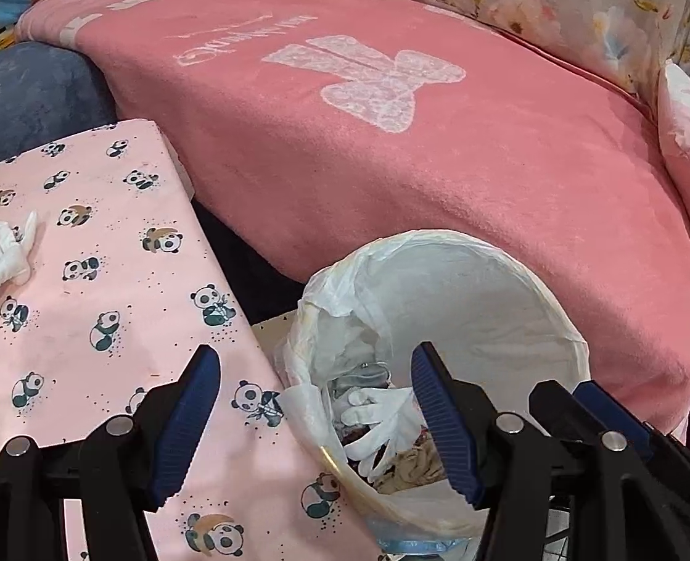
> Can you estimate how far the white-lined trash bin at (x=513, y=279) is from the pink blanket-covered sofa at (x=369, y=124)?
207 millimetres
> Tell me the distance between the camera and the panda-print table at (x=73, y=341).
221 millimetres
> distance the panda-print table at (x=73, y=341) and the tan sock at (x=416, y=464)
370 millimetres
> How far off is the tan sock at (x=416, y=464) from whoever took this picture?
399 millimetres
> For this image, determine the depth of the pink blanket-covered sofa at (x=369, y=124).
361 millimetres
